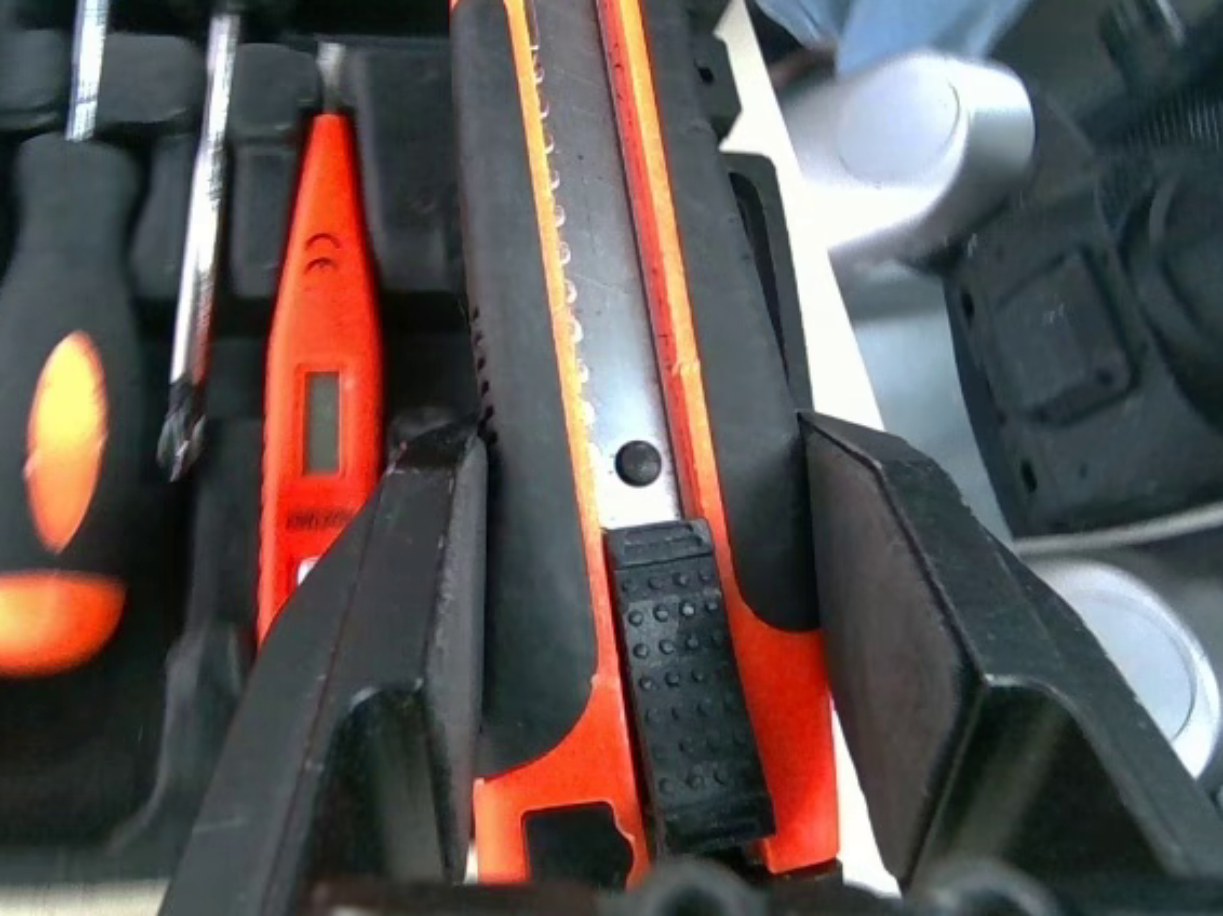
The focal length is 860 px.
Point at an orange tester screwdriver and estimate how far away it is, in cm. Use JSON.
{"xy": [325, 333], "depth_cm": 13.3}
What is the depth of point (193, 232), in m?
0.141
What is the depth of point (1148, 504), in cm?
29.5
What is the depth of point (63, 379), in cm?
12.3
